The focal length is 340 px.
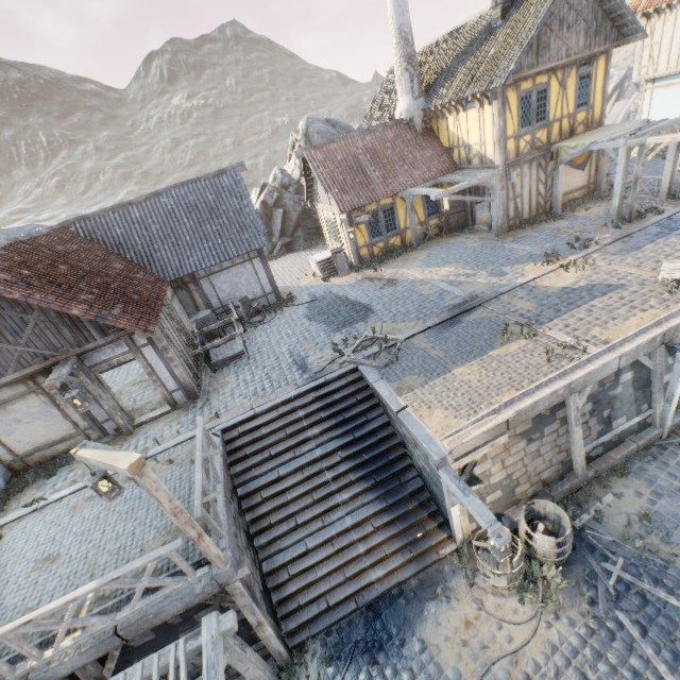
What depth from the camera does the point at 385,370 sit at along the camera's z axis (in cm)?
990

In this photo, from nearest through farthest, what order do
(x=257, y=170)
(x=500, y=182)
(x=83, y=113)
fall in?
(x=500, y=182), (x=257, y=170), (x=83, y=113)

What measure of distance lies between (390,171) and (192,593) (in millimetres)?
17372

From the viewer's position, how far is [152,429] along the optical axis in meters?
10.5

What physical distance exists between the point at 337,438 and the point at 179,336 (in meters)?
6.79

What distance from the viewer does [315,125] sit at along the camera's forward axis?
2295cm

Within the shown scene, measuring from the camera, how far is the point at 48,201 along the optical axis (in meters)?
60.2

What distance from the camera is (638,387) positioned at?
8734mm

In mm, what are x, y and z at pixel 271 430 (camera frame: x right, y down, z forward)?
(-1938, 2570, 9617)

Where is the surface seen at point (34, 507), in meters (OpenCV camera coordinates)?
(-8.03, 4.40, 8.94)

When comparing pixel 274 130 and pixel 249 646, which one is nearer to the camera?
pixel 249 646

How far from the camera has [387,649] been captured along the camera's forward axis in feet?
23.7

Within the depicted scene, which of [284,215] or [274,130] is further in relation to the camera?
[274,130]

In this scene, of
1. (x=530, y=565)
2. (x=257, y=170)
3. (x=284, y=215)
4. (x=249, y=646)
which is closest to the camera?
(x=249, y=646)

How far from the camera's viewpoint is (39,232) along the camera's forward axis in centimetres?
1177

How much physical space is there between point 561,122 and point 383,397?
1494cm

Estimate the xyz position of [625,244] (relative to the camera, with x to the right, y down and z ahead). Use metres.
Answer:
(10.17, -3.39, 12.12)

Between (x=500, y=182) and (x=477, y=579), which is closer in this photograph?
(x=477, y=579)

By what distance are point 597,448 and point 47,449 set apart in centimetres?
1557

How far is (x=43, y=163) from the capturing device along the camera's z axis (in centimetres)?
6994

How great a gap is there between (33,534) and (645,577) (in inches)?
543

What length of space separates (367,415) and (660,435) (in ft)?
26.2

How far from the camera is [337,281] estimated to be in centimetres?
1691
